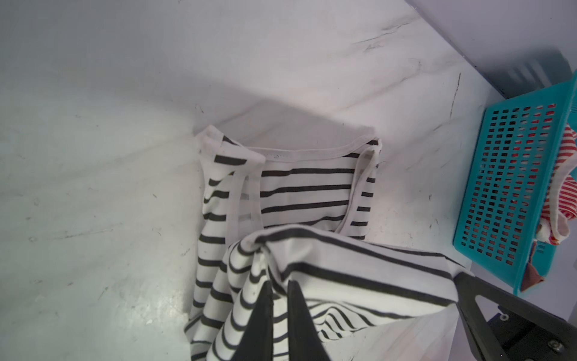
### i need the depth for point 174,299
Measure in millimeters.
169

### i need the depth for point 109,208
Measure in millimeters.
139

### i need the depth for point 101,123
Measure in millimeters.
130

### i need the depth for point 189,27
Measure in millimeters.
145

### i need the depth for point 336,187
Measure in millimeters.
238

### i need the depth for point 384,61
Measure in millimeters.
244

